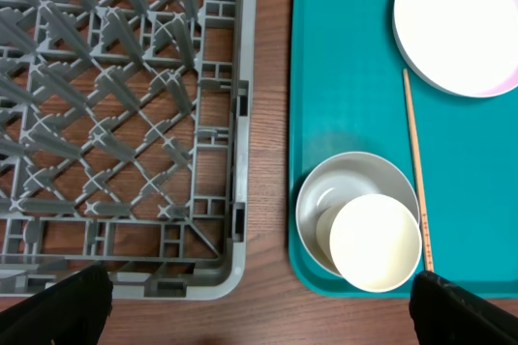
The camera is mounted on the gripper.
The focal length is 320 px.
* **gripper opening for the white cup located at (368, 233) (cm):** 7.6
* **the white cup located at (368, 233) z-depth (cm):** 25.0
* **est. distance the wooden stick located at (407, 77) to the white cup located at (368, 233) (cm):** 21.3
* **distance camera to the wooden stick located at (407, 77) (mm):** 364
